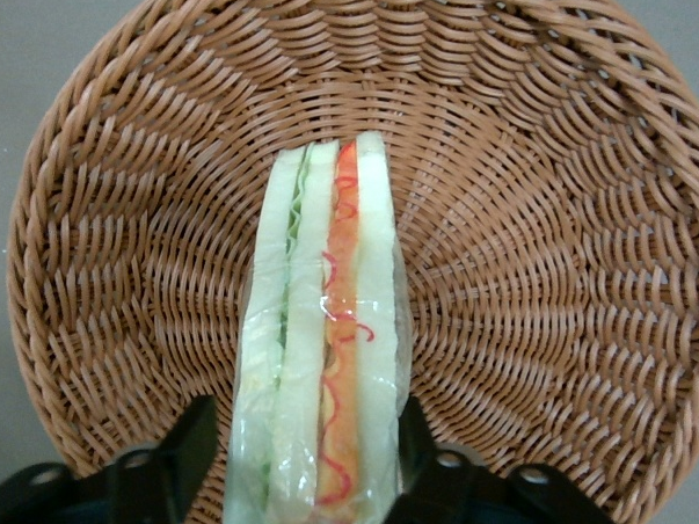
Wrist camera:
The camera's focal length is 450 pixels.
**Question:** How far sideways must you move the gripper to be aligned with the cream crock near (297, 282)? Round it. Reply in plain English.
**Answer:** I don't see any cream crock in this image.

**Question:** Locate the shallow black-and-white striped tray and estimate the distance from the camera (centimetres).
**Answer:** I can't spot any shallow black-and-white striped tray.

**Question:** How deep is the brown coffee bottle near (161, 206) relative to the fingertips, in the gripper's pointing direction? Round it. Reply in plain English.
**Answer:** I don't see a brown coffee bottle.

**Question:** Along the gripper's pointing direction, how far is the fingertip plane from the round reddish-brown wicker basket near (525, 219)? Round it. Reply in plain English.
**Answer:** Projected onto the approach axis, the distance from the fingertips to the round reddish-brown wicker basket near (525, 219) comes to 5 cm.

